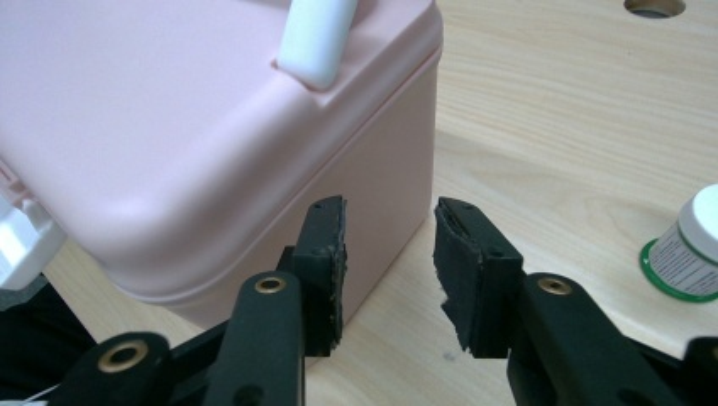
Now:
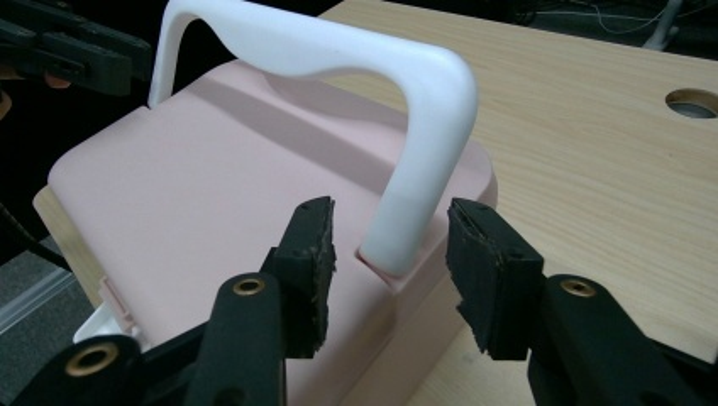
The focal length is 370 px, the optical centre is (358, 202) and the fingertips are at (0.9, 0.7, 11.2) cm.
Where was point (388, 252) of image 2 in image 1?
[308, 58]
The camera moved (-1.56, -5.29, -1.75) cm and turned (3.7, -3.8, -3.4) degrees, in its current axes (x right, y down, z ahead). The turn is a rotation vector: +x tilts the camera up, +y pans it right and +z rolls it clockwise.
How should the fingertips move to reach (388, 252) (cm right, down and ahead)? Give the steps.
Same point in image 1: (308, 58)
Lens distortion: small
With the camera's turn undone = (308, 58) rotated by (-3.7, 3.8, 3.4) degrees = (341, 84)
Shift in y = 84 − 252 = -168 px
Pixels from centre = 84 − 202 = -118 px
Depth = (focal length × move down − pixels from centre × move ahead) ÷ shift = (370 × (-5.29) − (-118) × (-1.75)) ÷ (-168) = (-1957.3 − 206.5) ÷ (-168) = -2163.8 ÷ (-168) = 12.9 cm
Right of the camera = (x − centre x) × depth ÷ focal length = (388 − 358) × 12.9 ÷ 370 = 1.0 cm
Down from the camera = (y − centre y) × depth ÷ focal length = (252 − 202) × 12.9 ÷ 370 = 1.7 cm
From the fingertips = (right, down, depth) − fingertips = (1.0, 1.7, 12.9) − (0.9, 0.7, 11.2) = (0.1, 1.0, 1.7) cm
Between the fingers? maybe
